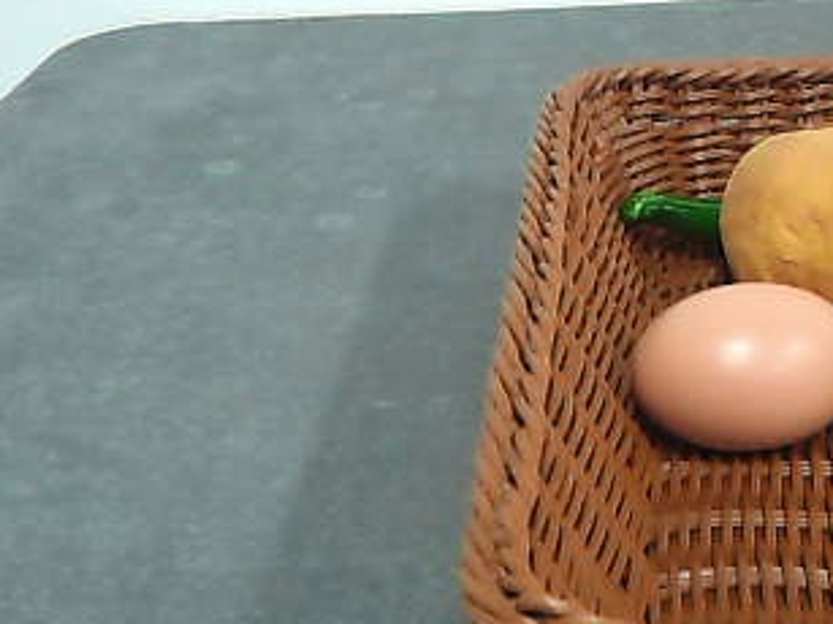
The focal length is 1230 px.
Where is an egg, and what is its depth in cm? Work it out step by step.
Location: (752, 364)
Edge pixels: (748, 283), (748, 449)
Size in pixels = 449 - 283 = 166 px
True size ≈ 4.2 cm
Distance from the camera = focal length * true size / size in pixels = 1230 * 4.2 / 166 = 31.1 cm
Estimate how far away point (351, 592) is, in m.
0.303
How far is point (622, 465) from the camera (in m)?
0.301
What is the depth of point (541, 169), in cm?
36.4
